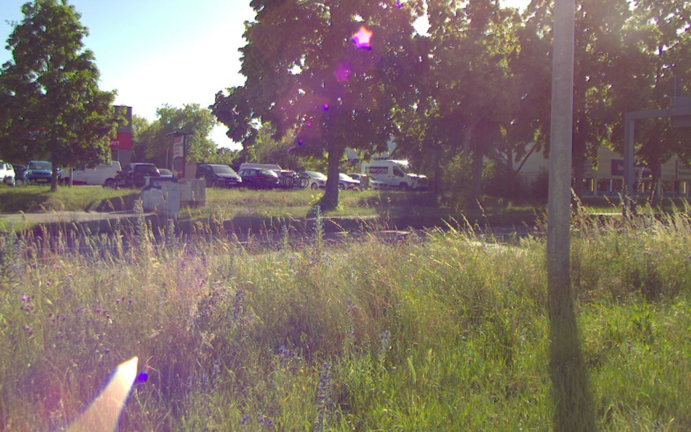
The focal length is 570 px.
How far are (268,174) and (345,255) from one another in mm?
30013

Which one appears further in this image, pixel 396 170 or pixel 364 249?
pixel 396 170

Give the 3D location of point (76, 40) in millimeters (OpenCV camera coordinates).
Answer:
(-12331, -7722, 24532)

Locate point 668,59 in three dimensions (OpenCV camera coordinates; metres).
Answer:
(23.11, -10.94, 44.01)

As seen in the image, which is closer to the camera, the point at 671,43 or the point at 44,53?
the point at 44,53

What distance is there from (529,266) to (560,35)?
2.67 meters

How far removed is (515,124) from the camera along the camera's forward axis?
124 ft

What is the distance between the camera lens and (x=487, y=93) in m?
28.8

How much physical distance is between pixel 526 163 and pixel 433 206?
2769 centimetres

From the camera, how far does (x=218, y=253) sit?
5017 millimetres

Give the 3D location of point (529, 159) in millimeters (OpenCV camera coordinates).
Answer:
(16747, -5105, 55129)

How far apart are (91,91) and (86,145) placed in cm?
244

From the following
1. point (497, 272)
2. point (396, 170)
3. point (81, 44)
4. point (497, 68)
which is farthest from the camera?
point (396, 170)

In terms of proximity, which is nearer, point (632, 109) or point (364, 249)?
point (364, 249)

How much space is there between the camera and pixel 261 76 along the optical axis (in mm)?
24335

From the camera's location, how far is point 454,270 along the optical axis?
5043 millimetres

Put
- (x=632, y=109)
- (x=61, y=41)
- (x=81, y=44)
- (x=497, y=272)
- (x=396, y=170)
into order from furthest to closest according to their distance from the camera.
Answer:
(x=396, y=170)
(x=632, y=109)
(x=61, y=41)
(x=81, y=44)
(x=497, y=272)

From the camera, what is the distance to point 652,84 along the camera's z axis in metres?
43.9

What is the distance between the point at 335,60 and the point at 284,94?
283 cm

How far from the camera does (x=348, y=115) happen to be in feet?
89.1

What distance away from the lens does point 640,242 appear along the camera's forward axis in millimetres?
8272

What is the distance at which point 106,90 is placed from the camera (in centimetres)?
2458

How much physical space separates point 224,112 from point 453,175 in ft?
81.4
